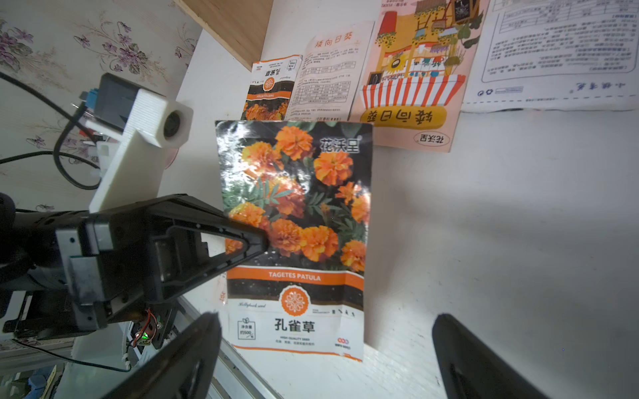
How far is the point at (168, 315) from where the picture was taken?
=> Roughly 353 millimeters.
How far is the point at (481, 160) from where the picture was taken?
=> Roughly 184 millimeters.
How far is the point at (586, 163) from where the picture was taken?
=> Roughly 150 millimeters.
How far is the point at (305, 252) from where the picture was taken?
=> Roughly 174 millimeters.
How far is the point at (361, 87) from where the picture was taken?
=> Roughly 270 millimeters.
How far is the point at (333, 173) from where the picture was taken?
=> Roughly 164 millimeters.
